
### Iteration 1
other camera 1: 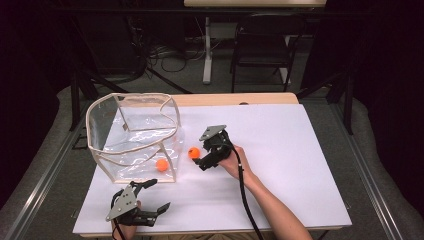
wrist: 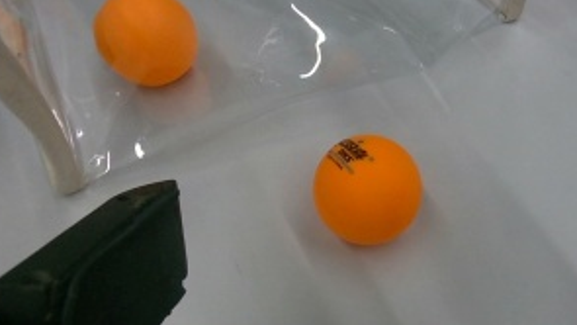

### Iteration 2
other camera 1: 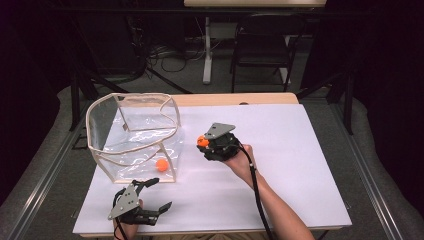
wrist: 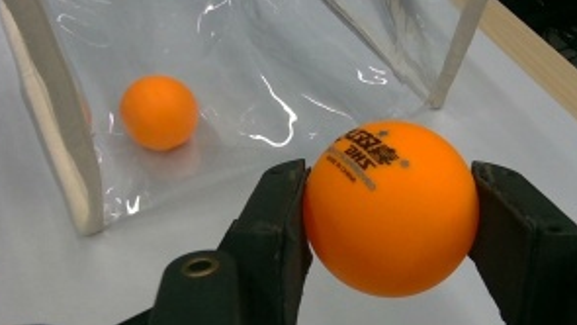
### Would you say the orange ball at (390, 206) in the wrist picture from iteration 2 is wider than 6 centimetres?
No.

